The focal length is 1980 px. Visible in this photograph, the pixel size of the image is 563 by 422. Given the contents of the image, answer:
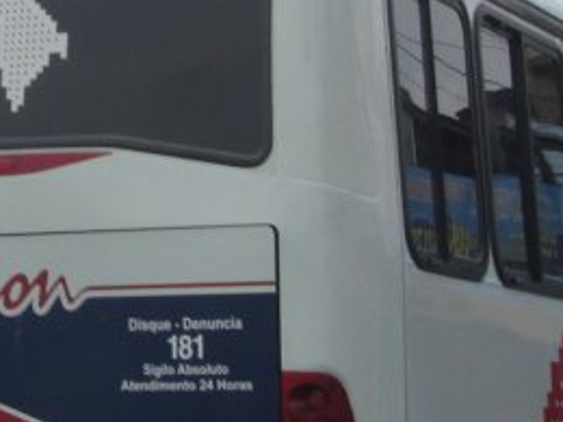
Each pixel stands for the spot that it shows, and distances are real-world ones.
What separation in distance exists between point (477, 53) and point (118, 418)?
1.83 m

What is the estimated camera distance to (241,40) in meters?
6.14

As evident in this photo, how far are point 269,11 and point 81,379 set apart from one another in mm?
1271

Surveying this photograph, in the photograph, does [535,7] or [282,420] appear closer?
[282,420]

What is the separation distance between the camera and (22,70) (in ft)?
21.0

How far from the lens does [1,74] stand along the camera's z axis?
6437mm

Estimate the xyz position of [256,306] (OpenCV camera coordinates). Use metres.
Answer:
(-0.07, 0.28, 5.89)

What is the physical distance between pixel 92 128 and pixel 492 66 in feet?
5.01

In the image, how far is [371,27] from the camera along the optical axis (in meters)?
6.10

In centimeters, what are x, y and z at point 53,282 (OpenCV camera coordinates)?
(-71, 22, 620)

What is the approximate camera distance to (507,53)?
7.10m

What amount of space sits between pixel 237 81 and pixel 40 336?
1.01m

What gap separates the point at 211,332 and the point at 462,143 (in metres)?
1.21

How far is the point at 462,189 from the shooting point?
6.58 metres

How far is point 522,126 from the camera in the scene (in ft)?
23.4

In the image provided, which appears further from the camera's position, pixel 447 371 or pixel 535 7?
pixel 535 7

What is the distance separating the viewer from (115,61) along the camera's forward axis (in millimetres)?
6294

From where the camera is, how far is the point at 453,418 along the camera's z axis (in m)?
6.23

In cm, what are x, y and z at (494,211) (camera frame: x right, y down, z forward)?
(73, 0, 680)

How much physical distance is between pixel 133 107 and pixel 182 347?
0.78 m

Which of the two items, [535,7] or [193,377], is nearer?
[193,377]
